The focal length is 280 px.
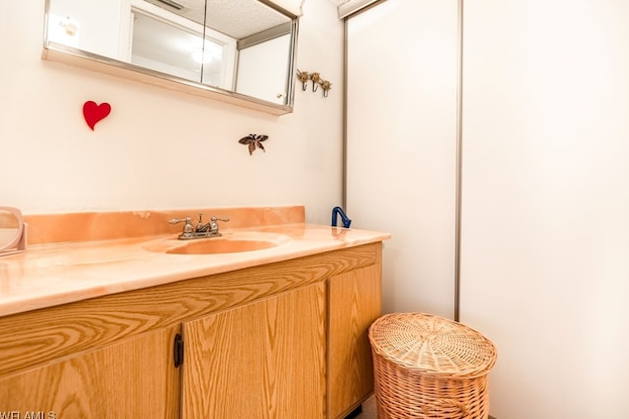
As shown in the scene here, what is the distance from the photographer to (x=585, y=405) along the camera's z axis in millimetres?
1051

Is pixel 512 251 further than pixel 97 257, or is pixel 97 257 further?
pixel 512 251

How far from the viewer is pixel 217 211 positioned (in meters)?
1.28

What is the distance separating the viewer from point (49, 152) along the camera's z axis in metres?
0.90

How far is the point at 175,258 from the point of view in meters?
0.74

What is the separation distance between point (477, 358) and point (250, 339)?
745mm

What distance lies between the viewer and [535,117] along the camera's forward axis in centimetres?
115

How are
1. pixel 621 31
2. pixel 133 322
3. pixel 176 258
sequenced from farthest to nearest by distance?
pixel 621 31
pixel 176 258
pixel 133 322

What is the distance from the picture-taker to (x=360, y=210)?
177 centimetres

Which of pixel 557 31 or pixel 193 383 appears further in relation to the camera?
pixel 557 31

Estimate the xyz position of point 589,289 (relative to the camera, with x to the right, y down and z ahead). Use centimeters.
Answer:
(100, 29, 104)

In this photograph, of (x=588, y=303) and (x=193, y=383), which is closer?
(x=193, y=383)

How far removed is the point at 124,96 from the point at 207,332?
2.96 ft

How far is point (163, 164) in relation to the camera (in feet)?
3.72

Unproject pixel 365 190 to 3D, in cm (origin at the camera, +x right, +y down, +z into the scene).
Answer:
(31, -12, 175)

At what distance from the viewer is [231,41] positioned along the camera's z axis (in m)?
1.26

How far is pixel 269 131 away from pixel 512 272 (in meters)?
1.30

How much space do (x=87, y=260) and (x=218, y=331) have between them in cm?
38

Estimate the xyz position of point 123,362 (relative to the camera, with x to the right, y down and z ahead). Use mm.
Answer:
(-392, 315, 578)

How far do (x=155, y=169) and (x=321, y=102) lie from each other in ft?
3.42

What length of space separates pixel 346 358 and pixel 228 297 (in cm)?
61

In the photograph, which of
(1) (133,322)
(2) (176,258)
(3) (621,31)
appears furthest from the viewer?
(3) (621,31)

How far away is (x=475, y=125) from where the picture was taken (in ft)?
4.29
